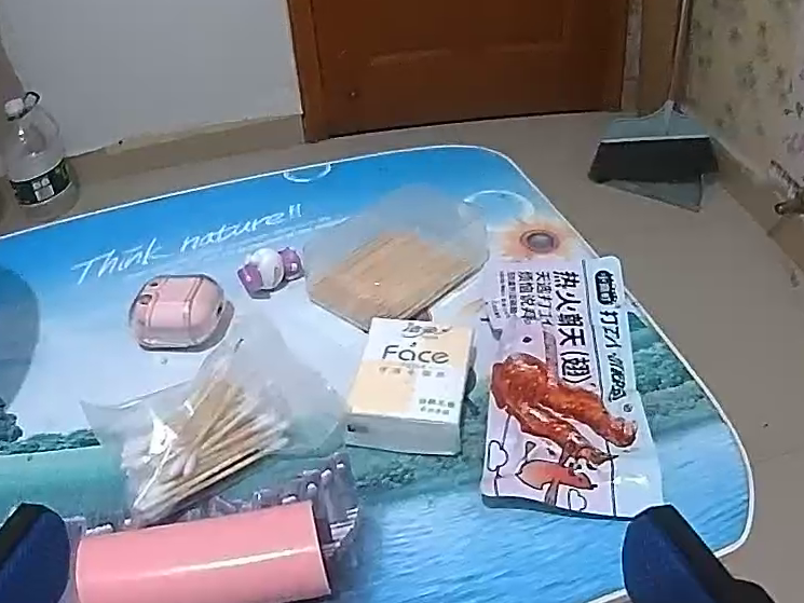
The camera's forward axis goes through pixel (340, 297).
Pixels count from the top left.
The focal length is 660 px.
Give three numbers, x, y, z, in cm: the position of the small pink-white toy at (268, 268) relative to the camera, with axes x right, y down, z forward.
(-4.1, -2.5, 35.6)

